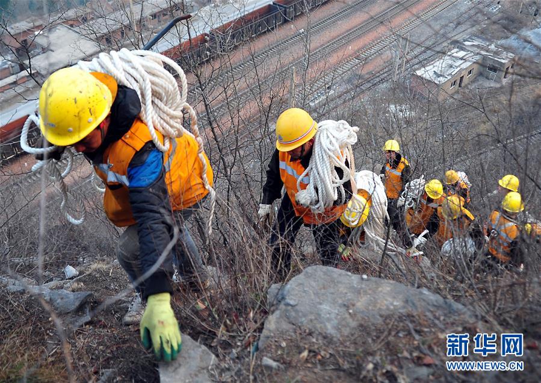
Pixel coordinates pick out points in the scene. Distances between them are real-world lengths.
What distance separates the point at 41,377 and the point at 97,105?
170cm

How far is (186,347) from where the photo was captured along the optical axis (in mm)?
2830

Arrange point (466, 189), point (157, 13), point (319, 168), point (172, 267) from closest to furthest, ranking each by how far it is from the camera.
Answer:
1. point (172, 267)
2. point (319, 168)
3. point (466, 189)
4. point (157, 13)

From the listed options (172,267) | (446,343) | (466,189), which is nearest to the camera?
(446,343)

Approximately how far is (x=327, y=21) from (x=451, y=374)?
54.8 ft

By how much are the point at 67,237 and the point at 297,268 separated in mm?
5371

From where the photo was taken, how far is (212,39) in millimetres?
11219

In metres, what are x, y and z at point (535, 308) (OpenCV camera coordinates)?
(1.39, 0.62, 2.54)

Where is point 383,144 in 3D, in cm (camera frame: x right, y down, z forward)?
(251, -104, 1080)

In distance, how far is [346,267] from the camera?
421cm

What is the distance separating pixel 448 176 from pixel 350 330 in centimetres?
358

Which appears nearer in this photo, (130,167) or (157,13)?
(130,167)

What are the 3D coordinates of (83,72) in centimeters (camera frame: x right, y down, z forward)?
(-110, -70, 286)

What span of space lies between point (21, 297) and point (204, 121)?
8405 mm

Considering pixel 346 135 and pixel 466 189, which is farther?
pixel 466 189

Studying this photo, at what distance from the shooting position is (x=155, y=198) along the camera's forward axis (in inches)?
113

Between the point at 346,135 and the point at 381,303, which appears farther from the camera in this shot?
the point at 346,135

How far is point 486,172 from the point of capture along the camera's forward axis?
753 centimetres

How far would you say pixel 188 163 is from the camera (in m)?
3.43

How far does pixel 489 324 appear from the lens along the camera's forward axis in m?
2.64

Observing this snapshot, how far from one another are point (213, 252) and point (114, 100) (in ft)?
3.81

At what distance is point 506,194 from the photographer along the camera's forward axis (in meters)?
5.07

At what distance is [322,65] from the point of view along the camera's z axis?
51.0 feet
